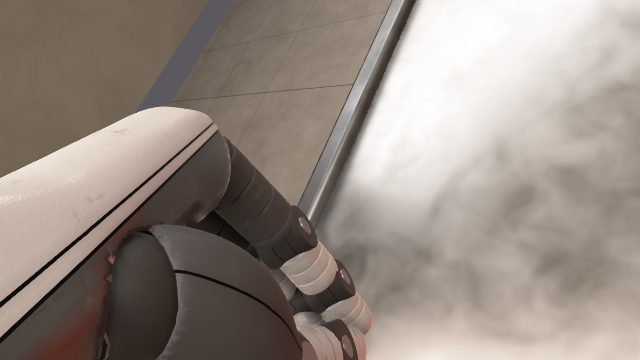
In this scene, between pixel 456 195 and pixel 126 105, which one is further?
pixel 126 105

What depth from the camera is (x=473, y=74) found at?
0.61 m

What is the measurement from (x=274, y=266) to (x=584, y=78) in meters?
0.47

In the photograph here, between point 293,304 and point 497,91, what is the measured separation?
1.492ft

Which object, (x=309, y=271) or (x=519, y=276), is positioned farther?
(x=519, y=276)

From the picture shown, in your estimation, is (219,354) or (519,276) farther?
(519,276)

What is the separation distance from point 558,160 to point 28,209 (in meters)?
0.50

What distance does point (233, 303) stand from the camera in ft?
0.35

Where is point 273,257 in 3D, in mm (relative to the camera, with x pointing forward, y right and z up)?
(203, -21, -35)

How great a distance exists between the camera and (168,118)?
5.73 inches

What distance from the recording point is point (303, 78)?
257.0 cm

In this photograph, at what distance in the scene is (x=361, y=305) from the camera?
22.6 centimetres

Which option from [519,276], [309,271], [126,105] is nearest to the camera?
[309,271]

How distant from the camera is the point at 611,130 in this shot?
0.47 meters

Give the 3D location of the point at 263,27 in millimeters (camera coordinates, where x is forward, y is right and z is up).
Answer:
(3222, -401, 1082)

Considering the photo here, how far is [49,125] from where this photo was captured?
3.31 meters

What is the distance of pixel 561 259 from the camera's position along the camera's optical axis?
1.405ft

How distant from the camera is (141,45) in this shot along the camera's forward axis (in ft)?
12.38

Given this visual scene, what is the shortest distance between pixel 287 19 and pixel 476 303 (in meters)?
2.91

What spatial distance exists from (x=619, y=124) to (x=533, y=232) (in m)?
0.14

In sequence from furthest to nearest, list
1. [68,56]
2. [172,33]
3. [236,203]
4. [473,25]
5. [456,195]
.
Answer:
1. [172,33]
2. [68,56]
3. [473,25]
4. [456,195]
5. [236,203]

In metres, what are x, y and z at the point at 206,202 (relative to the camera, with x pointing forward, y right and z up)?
(0.146, -0.037, -0.007)

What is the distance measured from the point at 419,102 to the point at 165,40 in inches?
148.15
